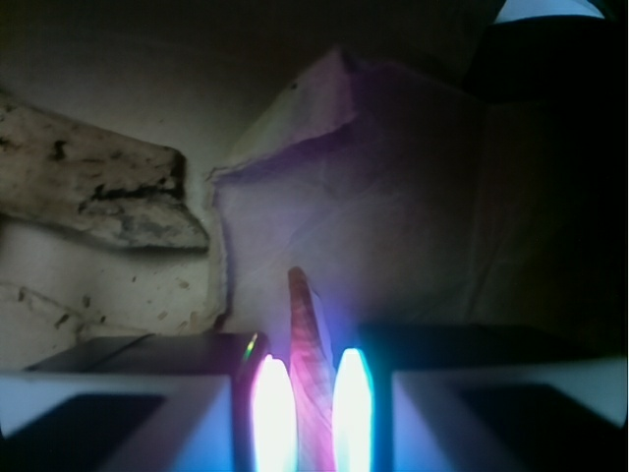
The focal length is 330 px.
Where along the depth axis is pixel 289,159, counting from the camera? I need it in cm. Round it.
The depth is 6 centimetres.

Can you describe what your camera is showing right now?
I'm looking at a dimly lit, pale surface with a crumpled sheet and a rough, weathered piece that looks like driftwood on it. My gripper's two jaws are at the bottom with bright glowing tips, and a thin, tapered reddish object sits between them. Small crumbs are scattered on the left, and the right side is mostly in shadow.

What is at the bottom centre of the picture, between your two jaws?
A thin, tapered reddish object

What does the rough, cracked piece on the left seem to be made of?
Weathered wood, by the look of it

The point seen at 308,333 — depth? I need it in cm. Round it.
6 centimetres, roughly.

